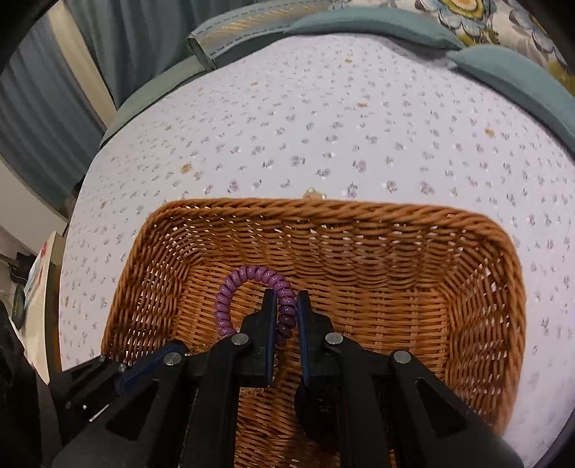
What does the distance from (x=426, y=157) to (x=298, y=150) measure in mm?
155

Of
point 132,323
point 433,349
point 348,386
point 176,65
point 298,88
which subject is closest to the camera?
point 348,386

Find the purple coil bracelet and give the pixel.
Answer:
(226, 301)

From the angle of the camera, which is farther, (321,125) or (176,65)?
(176,65)

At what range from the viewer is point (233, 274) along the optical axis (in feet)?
0.443

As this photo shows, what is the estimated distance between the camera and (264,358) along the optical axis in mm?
71

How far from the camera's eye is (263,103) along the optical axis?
33.8 centimetres

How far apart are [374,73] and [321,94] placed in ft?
0.487

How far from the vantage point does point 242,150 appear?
0.918 feet

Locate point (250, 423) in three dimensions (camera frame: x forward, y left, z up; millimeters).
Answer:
(118, 26, -133)

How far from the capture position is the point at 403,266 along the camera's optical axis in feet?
0.435

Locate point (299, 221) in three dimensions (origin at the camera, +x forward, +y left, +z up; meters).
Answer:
(0.140, -0.008, 0.011)

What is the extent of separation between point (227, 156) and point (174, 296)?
0.642 feet

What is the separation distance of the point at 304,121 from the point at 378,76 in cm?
22.9

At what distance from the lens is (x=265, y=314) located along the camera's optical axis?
3.74 inches

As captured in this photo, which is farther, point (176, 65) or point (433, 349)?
point (176, 65)

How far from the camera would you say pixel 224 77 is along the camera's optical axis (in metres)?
0.508

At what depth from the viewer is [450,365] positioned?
10.2 centimetres
